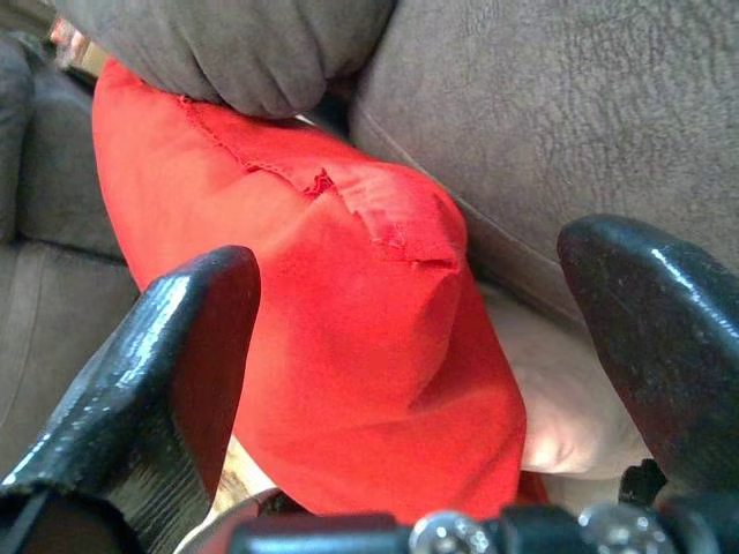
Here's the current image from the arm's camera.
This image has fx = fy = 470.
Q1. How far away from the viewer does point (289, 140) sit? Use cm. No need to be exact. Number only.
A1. 23

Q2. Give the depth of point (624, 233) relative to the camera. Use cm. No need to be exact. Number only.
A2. 8

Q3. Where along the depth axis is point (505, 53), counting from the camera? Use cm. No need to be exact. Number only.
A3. 16

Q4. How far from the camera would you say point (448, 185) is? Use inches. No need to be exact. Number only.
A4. 7

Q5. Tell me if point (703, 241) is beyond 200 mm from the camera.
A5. no

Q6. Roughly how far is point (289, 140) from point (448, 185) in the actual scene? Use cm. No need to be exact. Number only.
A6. 9

